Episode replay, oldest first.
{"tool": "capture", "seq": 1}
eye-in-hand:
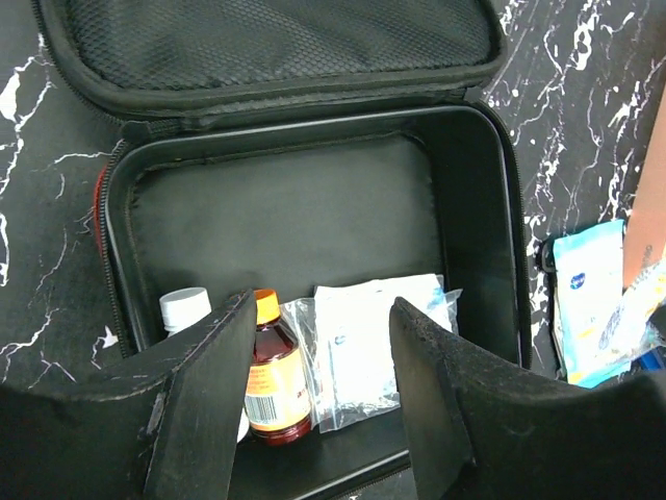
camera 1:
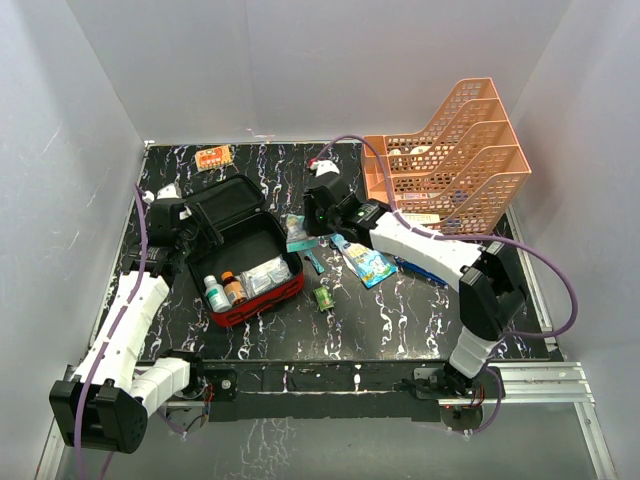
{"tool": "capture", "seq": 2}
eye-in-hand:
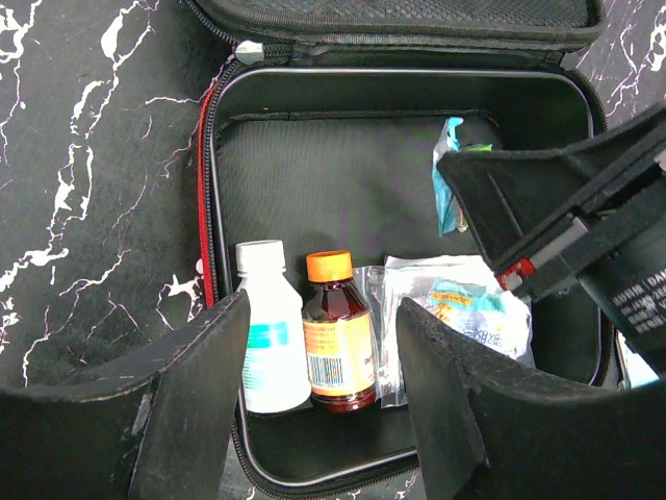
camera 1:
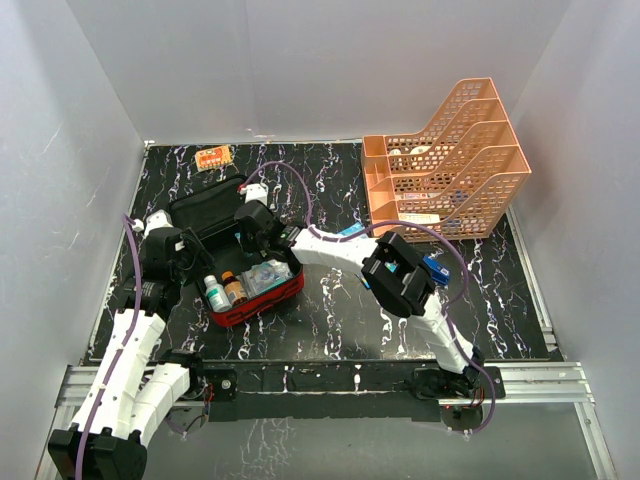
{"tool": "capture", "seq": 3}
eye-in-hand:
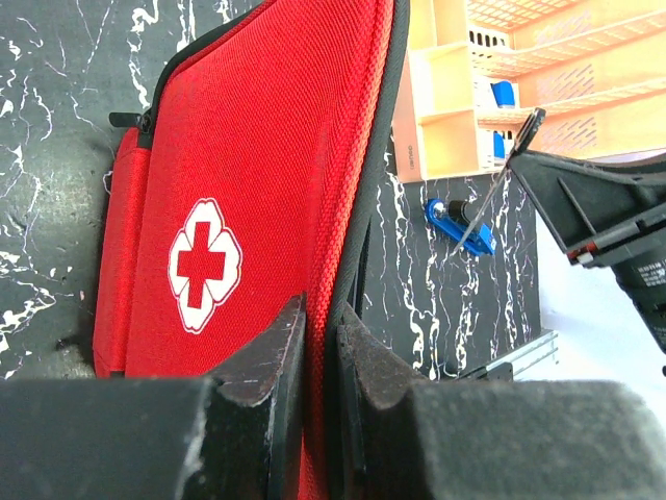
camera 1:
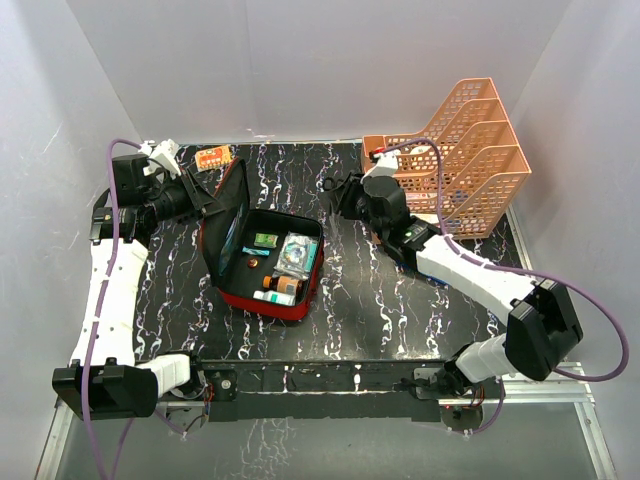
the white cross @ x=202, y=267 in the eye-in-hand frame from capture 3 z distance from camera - 7.7 in
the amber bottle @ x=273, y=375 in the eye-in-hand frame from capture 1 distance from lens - 10.3 in
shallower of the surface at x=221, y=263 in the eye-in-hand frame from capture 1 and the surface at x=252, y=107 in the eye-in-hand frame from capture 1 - the surface at x=252, y=107 in the eye-in-hand frame from capture 1
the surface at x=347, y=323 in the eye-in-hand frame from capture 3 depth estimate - 4.4 in
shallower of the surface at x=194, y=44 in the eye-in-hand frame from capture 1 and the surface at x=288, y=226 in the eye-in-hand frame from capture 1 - the surface at x=194, y=44 in the eye-in-hand frame from capture 1
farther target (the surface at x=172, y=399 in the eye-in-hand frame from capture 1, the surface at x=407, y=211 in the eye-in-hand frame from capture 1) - the surface at x=407, y=211 in the eye-in-hand frame from capture 1
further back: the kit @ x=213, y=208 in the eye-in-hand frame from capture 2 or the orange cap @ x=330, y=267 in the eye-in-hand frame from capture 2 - the orange cap
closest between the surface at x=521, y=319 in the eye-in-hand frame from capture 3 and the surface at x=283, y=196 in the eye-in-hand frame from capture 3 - the surface at x=283, y=196 in the eye-in-hand frame from capture 3
